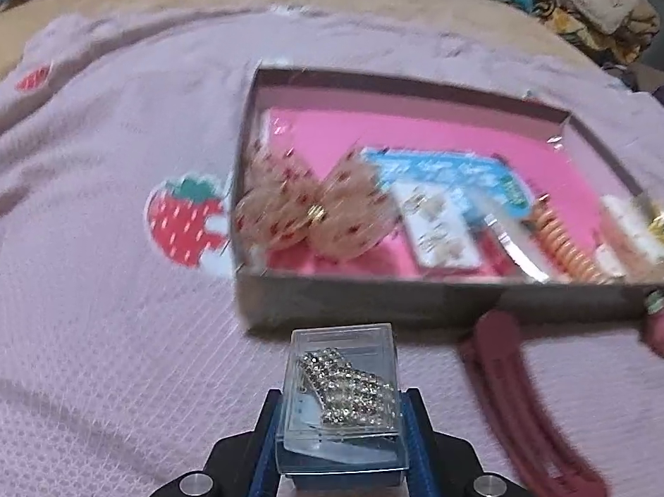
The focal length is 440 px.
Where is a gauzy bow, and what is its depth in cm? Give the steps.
Location: (342, 215)
Endpoints: (238, 204), (394, 207)
Size in the image = √((394 - 238)² + (207 - 204)²) = 156 px
Real size ≈ 7.5 cm
Distance from the camera = focal length · real size / size in the image = 440 · 7.5 / 156 = 21.2 cm
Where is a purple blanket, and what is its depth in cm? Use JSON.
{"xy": [14, 355], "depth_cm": 16.2}
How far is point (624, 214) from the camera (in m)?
0.250
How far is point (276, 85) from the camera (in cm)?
31.6
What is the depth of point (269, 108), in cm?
32.5
